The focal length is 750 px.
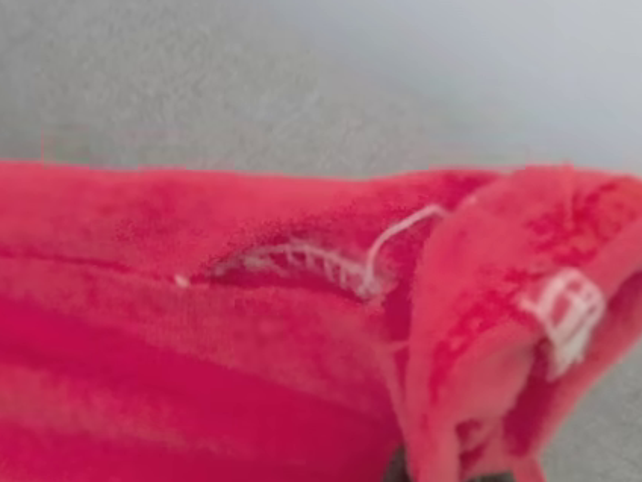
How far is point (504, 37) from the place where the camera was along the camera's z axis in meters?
0.406

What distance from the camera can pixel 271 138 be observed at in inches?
12.10

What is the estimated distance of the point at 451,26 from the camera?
16.61 inches

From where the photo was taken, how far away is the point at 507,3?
38.9cm

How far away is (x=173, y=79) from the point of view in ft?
1.054

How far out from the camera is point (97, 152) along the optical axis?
302 mm
